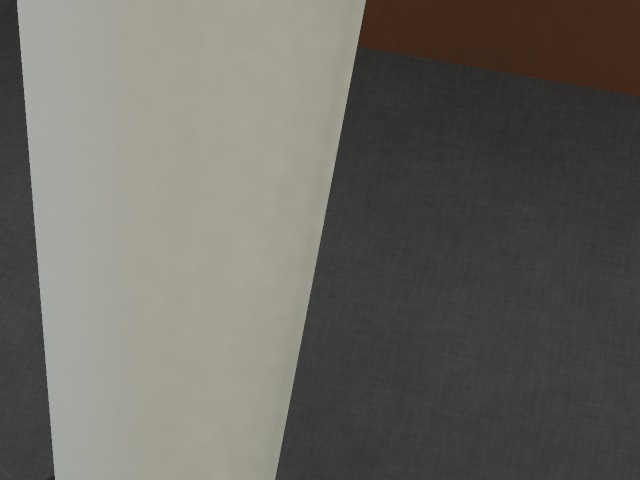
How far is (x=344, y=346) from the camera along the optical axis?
788 millimetres

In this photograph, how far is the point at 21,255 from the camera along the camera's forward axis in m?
0.839

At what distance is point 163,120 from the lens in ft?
0.892

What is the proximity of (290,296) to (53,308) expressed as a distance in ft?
0.226

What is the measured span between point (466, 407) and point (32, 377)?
0.276m

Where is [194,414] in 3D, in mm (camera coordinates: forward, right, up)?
(364, -37, -52)

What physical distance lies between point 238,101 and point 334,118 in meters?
0.042

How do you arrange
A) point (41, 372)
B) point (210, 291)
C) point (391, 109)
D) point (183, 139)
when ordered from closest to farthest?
point (183, 139) → point (210, 291) → point (41, 372) → point (391, 109)

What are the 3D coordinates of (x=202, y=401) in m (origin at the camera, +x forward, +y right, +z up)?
(0.360, -0.034, -0.047)

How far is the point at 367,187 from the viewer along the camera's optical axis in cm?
85.7

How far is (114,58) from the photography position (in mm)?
260

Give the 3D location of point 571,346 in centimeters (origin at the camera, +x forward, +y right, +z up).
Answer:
(78.1, 16.0, -6.8)

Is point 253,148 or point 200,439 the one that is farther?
point 200,439

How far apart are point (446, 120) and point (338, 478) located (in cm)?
28.4

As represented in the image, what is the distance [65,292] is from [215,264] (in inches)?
1.97

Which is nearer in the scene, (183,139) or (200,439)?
(183,139)

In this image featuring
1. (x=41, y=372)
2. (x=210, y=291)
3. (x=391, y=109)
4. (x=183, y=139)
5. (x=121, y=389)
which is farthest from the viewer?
(x=391, y=109)

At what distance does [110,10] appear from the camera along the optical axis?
25.1 centimetres

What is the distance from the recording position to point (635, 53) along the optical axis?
857 mm

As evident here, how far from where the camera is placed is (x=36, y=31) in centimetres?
27.5

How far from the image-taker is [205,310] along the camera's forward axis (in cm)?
32.6

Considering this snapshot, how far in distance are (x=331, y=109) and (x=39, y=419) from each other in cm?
52.6

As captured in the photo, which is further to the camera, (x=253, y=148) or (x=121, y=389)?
(x=121, y=389)
